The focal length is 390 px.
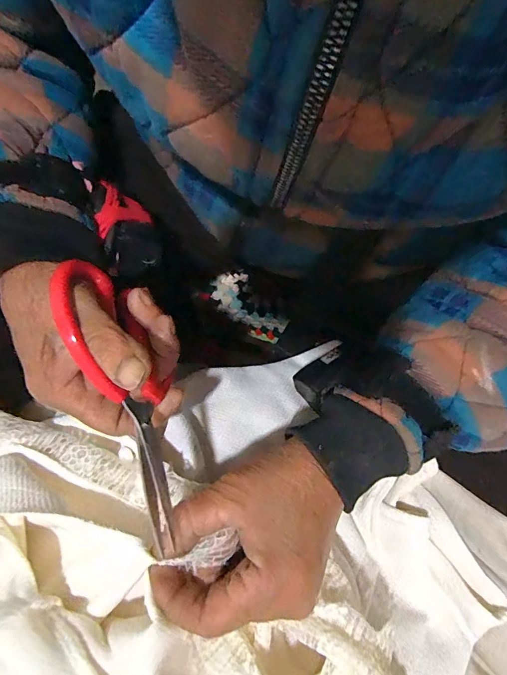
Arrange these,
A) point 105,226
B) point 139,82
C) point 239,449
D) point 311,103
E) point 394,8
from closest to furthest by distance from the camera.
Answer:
point 394,8 < point 311,103 < point 139,82 < point 105,226 < point 239,449

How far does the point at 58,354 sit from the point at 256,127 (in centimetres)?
14.3

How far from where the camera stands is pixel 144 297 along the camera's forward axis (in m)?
0.222

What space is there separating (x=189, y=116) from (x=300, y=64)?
0.061m

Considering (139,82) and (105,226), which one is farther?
(105,226)

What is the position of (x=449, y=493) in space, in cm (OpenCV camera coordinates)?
(13.9, 11.1, 27.6)

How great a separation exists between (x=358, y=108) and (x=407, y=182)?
46 millimetres

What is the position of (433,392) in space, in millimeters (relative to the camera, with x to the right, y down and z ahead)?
(102, 31, 220)

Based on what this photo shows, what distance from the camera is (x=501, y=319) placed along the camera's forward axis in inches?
9.09

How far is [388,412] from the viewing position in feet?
0.698

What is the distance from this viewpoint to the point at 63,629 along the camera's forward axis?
7.18 inches

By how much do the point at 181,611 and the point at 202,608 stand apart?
0.034 feet

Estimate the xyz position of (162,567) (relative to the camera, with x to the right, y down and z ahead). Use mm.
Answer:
(-46, 116, 196)

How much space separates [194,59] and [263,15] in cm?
3.4

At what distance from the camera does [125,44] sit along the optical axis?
0.164 m

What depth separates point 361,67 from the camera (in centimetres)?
12.9

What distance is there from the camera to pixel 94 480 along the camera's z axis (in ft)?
0.738

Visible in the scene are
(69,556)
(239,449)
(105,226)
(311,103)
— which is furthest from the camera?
(239,449)

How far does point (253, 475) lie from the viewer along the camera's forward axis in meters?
0.203

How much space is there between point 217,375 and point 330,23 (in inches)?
9.52

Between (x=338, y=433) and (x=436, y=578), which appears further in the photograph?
(x=436, y=578)

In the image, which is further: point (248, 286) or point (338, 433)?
point (248, 286)

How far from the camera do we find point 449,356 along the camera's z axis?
0.726 feet
